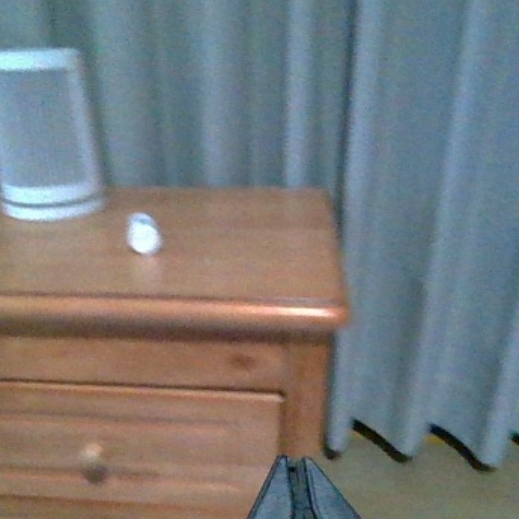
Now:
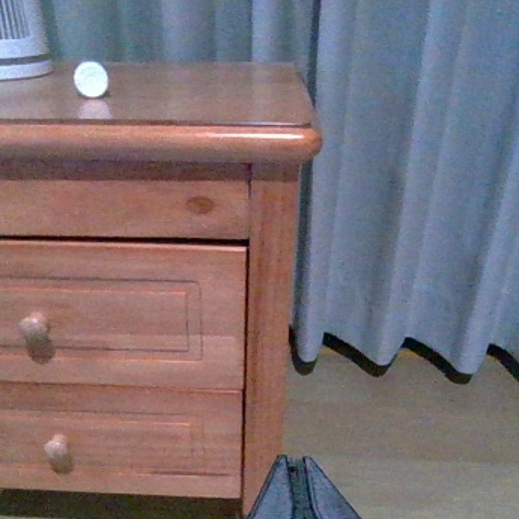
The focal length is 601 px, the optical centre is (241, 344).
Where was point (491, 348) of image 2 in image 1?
[514, 436]
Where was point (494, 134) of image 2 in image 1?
[513, 245]
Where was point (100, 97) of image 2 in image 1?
[151, 253]
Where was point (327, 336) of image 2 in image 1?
[354, 421]
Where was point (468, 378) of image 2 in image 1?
[491, 468]
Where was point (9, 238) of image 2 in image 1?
[72, 383]
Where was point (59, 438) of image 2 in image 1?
out of view
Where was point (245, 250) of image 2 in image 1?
[280, 400]
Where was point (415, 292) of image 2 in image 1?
[440, 383]
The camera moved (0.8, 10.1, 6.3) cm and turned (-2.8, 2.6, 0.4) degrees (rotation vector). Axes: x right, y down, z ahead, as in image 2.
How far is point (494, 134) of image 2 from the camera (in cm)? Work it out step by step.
In image 1: (513, 245)
Lens distortion: small
Without the rotation = (513, 245) rotated by (2.8, -2.6, -0.4) degrees = (482, 215)
Shift in y = 215 − 134 = 81 px
Pixels from centre = 215 − 344 = -129 px
Depth = (focal length × move down − pixels from centre × move ahead) / shift = (601 × 10.1 − (-129) × 6.3) / 81 = (6070.1 − (-812.7)) / 81 = 6882.8 / 81 = 85.0 cm
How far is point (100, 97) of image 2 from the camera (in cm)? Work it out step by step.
In image 1: (151, 253)
Lens distortion: small
Without the rotation = (151, 253) rotated by (2.8, -2.6, -0.4) degrees = (121, 223)
Shift in y = 223 − 97 = 126 px
Pixels from centre = 223 − 344 = -121 px
Depth = (focal length × move down − pixels from centre × move ahead) / shift = (601 × 10.1 − (-121) × 6.3) / 126 = (6070.1 − (-762.3)) / 126 = 6832.4 / 126 = 54.2 cm
